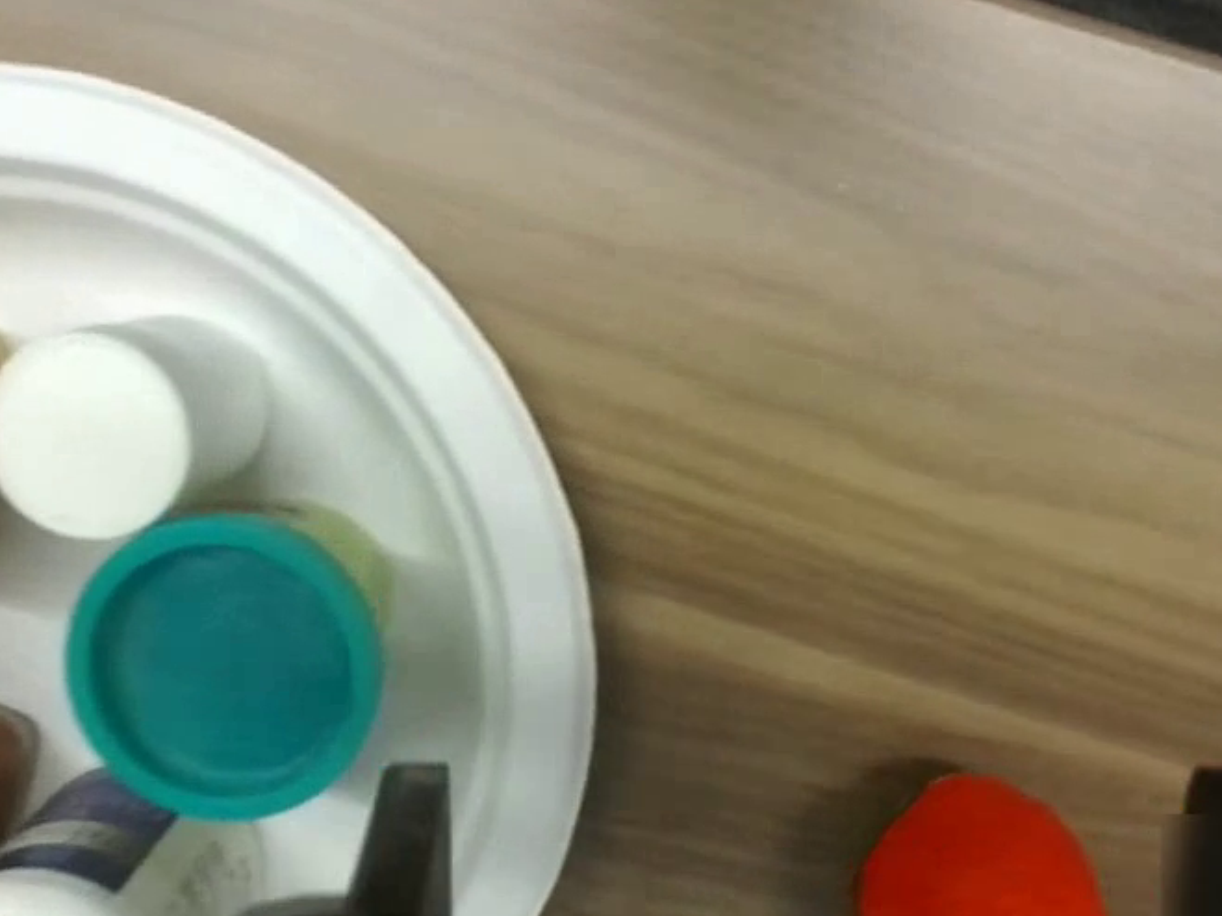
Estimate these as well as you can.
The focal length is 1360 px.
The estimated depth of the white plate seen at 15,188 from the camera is 242 mm.
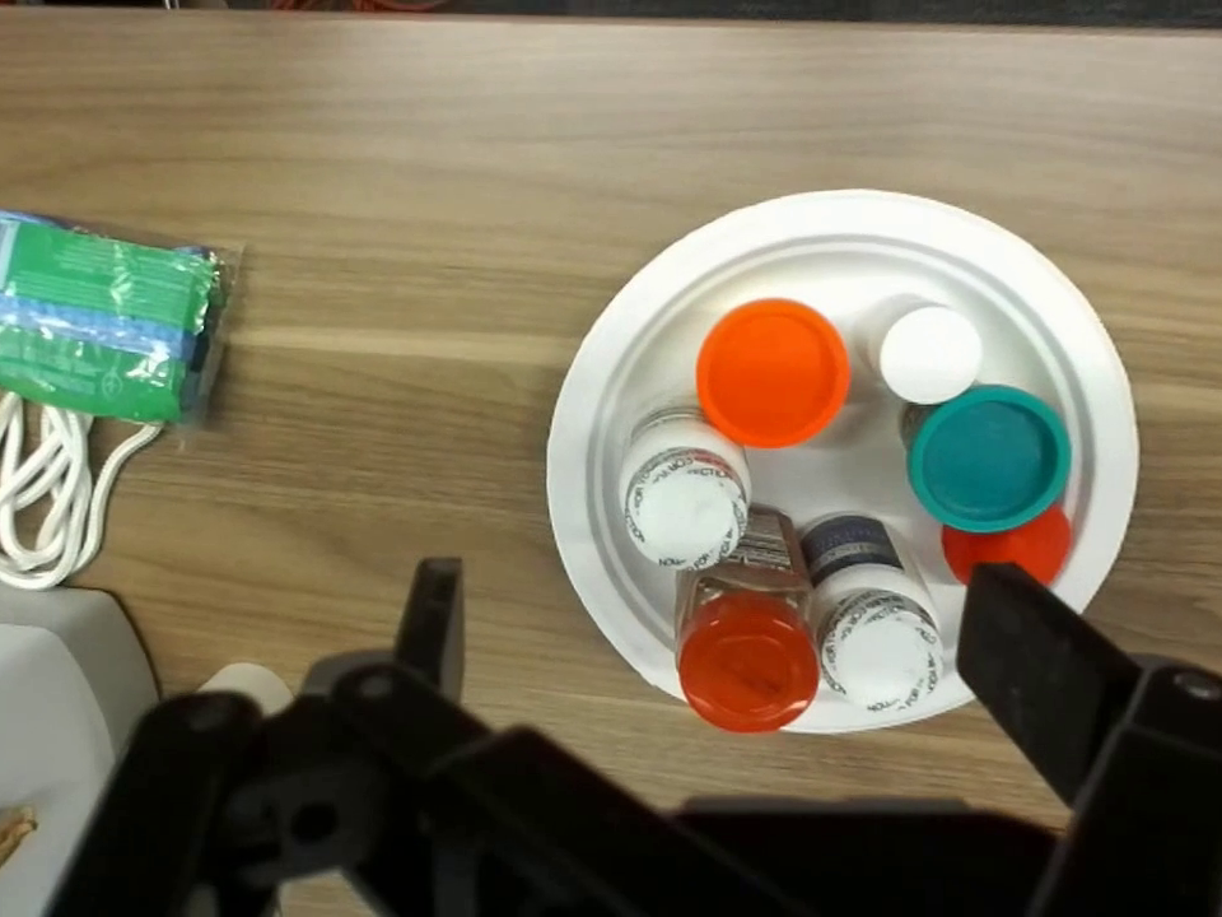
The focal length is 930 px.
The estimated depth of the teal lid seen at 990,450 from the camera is 317 mm.
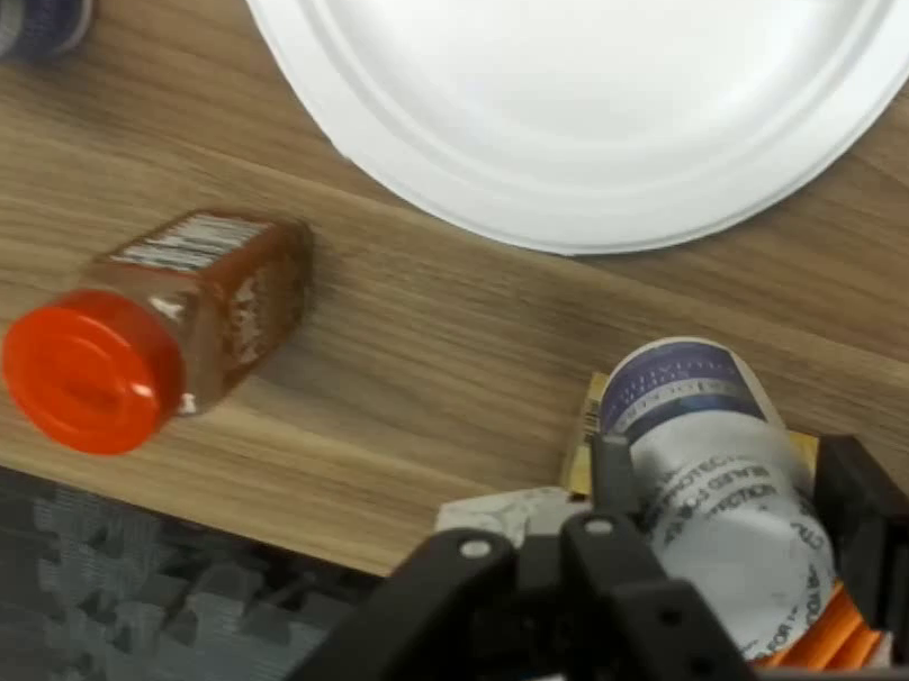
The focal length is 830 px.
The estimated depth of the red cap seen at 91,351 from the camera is 214 mm.
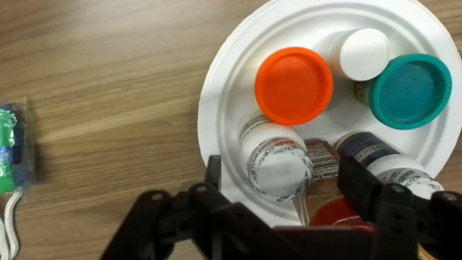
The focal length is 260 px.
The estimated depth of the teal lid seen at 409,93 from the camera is 180 mm.
